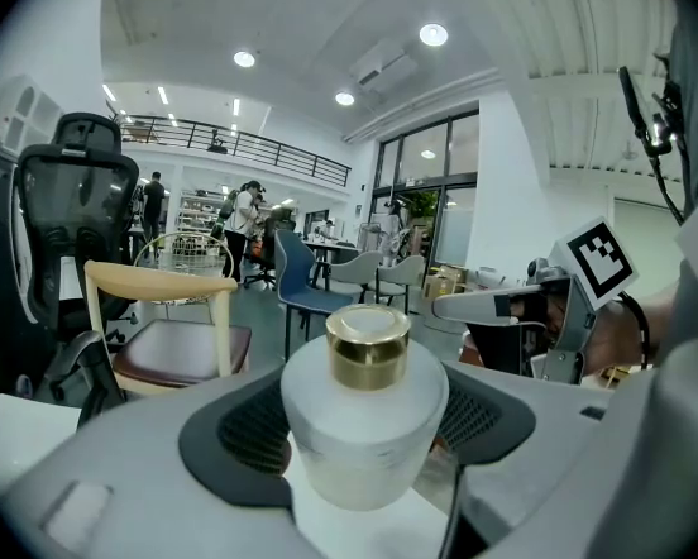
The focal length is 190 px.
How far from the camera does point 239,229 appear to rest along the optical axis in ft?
7.417

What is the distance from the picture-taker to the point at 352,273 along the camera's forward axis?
143.1 cm

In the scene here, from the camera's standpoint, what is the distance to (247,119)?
4.700 meters

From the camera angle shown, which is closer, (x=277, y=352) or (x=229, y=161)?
(x=277, y=352)

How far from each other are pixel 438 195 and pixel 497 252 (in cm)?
230.9

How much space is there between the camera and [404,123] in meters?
4.466

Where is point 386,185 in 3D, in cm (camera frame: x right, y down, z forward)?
(115.5, -301.5, 561.1)

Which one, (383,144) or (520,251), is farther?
(383,144)

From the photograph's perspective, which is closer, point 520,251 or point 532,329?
point 532,329

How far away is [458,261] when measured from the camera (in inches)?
154.10

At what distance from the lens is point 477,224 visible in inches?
123.71

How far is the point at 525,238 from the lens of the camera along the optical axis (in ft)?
8.066

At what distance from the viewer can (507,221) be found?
105.72 inches

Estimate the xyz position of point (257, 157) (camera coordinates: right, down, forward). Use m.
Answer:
(-2.793, -3.597, 4.868)

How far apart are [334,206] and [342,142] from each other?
2.443 m

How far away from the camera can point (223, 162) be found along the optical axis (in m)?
4.144

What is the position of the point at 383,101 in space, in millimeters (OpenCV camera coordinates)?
(957, -5490, 4505)

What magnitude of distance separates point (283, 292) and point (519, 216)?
3.822 metres

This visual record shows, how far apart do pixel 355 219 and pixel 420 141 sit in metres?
3.175

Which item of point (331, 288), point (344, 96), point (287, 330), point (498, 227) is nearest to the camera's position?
point (287, 330)

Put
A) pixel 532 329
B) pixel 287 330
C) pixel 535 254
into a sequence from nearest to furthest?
pixel 532 329, pixel 287 330, pixel 535 254

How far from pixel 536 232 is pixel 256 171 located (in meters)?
6.633

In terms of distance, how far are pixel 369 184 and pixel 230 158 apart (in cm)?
416.7
